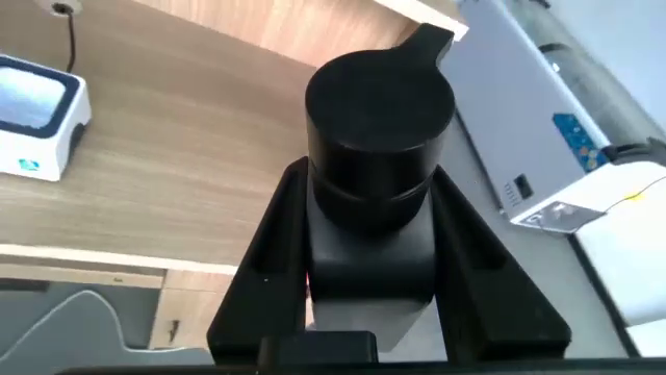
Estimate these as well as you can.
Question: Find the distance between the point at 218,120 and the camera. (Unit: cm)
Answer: 58.3 cm

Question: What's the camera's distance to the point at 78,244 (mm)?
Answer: 384 mm

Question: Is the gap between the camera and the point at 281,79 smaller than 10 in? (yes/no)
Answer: No

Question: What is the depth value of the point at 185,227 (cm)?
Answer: 45.8 cm

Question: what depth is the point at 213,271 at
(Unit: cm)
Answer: 45.6 cm

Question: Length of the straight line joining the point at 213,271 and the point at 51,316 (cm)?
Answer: 70.7 cm

